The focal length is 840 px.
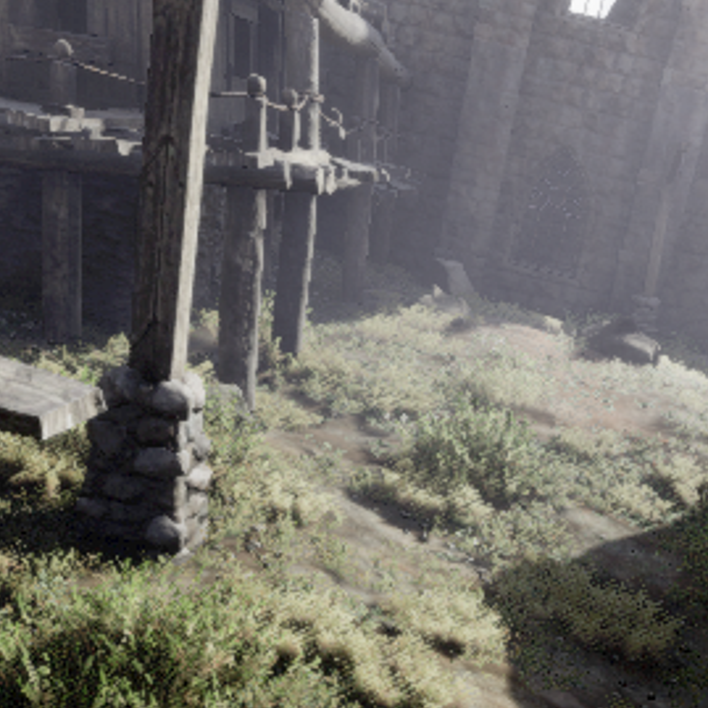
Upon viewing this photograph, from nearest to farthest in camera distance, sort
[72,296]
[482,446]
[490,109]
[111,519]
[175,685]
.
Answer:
[175,685] → [111,519] → [482,446] → [72,296] → [490,109]

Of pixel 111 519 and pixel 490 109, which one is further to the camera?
pixel 490 109

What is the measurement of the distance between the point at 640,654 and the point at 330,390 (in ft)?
20.0

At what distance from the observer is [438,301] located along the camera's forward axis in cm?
1640

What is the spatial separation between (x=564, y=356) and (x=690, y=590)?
7623 millimetres

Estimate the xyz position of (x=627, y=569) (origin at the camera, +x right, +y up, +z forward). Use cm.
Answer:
(273, -215, 791)

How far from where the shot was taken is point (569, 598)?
6933 mm

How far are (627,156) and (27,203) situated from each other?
1472 cm

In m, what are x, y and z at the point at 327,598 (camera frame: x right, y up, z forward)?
(-0.15, -1.54, 5.14)

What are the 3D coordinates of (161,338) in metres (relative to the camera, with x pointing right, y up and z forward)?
(-1.19, 0.06, 5.56)

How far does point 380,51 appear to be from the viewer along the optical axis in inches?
634

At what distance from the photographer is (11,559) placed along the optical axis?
16.4 feet

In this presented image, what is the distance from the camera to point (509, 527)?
27.7 feet

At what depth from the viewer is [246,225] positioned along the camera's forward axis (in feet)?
32.3

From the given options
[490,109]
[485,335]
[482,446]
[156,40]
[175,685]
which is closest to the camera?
[175,685]

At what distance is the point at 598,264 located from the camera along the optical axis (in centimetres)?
2205

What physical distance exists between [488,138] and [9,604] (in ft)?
62.4

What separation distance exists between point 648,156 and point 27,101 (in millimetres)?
14713

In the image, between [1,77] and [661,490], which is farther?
[1,77]

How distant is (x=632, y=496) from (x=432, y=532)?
2.93 m

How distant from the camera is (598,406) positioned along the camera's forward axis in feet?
41.1

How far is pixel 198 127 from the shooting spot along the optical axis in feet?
17.7
